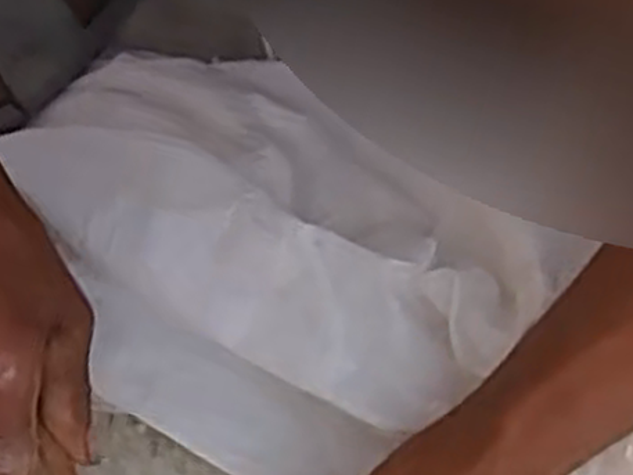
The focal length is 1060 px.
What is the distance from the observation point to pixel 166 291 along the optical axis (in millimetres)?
460

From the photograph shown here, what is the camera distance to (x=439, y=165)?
35.0 centimetres

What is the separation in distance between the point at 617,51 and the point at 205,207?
195mm

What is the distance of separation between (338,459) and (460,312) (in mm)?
88

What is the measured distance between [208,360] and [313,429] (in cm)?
5.8

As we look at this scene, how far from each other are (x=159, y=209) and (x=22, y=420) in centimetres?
11.2

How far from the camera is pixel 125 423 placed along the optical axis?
48.2cm

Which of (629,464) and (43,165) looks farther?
(43,165)

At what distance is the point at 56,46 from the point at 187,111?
0.09 m

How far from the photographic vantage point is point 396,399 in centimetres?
43.1

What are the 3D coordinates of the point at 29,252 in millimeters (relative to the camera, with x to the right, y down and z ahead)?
(-113, 6, 412)

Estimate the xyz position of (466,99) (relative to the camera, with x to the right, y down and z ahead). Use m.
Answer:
(0.048, -0.044, 0.348)

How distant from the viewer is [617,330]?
14.22 inches

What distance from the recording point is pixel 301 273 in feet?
1.42

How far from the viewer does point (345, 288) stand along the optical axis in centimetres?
42.9

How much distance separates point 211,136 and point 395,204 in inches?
3.57

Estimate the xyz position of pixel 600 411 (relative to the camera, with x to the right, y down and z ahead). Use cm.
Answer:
(9.8, 6.0, 36.8)

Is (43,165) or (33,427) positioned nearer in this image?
(33,427)

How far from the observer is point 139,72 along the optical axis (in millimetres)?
540

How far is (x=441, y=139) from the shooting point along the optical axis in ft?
1.15
